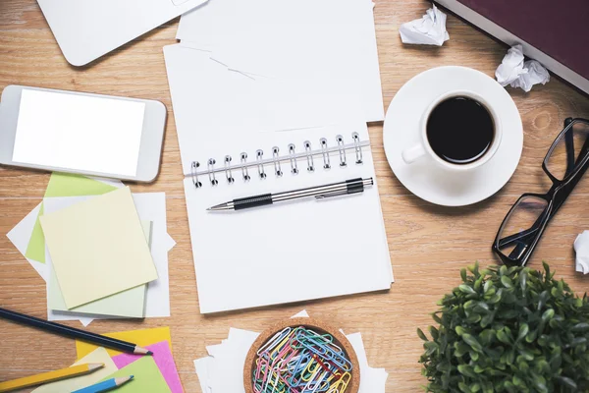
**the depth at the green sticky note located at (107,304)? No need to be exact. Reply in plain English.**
It's 746 millimetres away.

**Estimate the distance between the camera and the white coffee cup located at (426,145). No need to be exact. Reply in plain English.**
696 millimetres or so.

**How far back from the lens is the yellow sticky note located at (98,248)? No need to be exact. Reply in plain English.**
Its depth is about 749 millimetres.

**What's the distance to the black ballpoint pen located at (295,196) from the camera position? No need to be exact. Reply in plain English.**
Maybe 736 millimetres.

